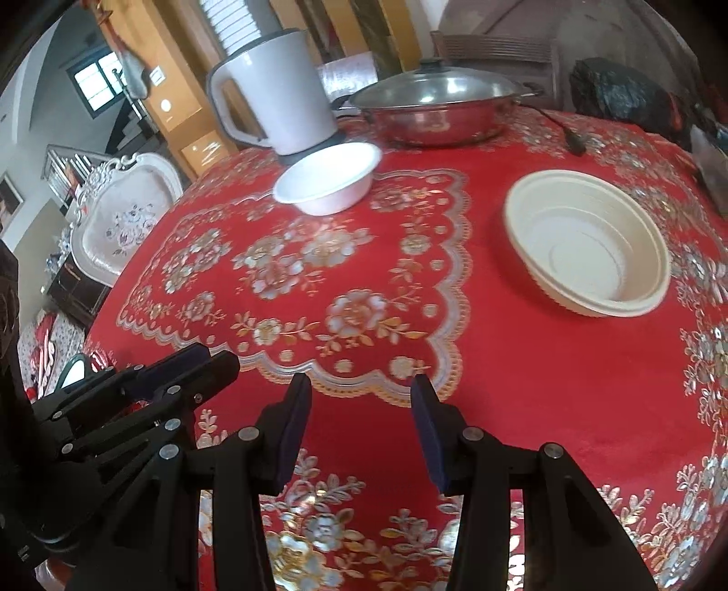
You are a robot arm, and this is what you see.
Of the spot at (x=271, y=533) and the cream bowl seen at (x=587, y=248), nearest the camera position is the spot at (x=271, y=533).
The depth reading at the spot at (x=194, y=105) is 790mm.
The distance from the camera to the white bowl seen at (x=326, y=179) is 340mm.
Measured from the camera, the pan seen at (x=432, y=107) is 257mm away.
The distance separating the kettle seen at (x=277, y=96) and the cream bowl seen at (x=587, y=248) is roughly 472mm.
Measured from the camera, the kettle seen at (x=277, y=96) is 344mm away.
